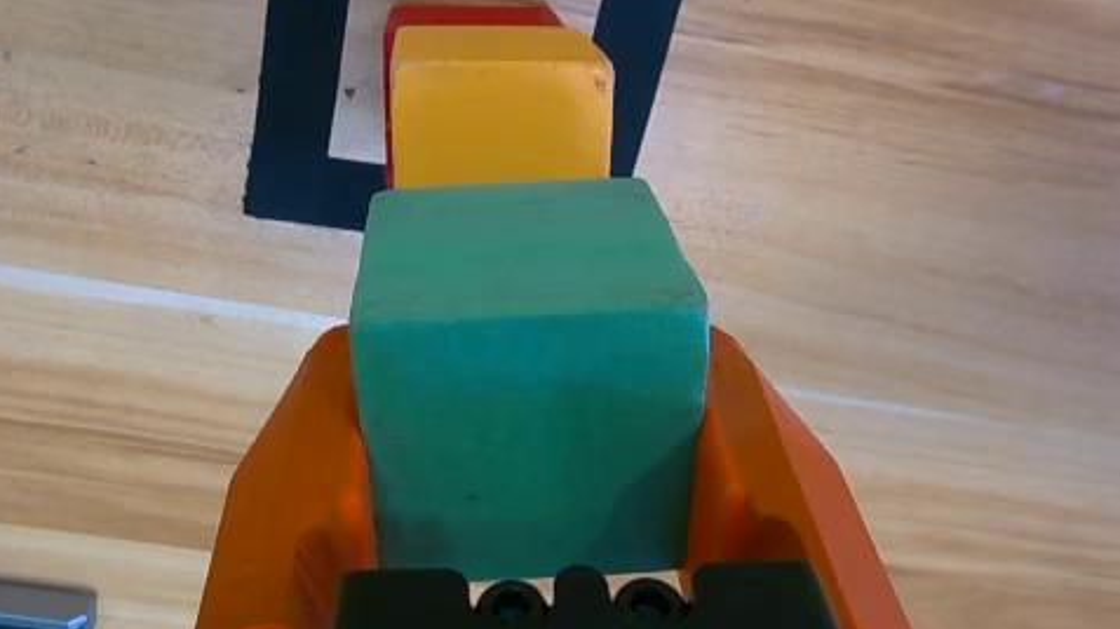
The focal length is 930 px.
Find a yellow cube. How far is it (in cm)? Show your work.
Pixel: (498, 123)
Endpoints: (390, 106), (611, 106)
Size in the image = 611 - 390 = 221 px
Real size ≈ 3.8 cm
Depth = focal length · real size / size in the image = 930 · 3.8 / 221 = 16.0 cm
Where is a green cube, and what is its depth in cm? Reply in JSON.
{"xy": [527, 374], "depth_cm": 10.9}
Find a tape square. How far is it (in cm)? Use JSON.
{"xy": [308, 38], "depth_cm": 23.3}
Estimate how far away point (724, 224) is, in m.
0.257
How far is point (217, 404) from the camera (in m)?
0.278
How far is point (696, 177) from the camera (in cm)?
25.1
